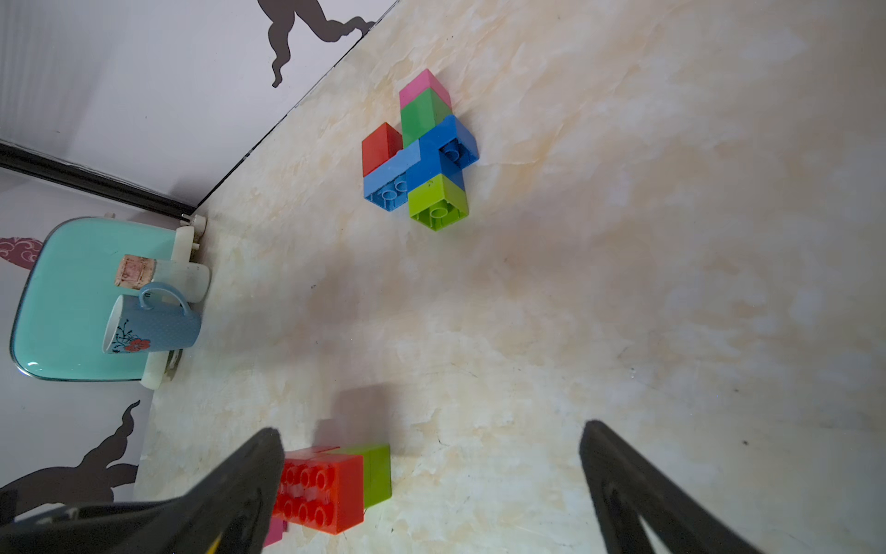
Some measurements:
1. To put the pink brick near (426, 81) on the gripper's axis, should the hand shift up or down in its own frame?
Up.
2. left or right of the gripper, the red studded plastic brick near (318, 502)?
Left.
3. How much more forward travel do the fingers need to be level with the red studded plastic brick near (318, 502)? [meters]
Roughly 0.040 meters.
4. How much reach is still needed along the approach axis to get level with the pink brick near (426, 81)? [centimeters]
Roughly 21.9 centimeters.
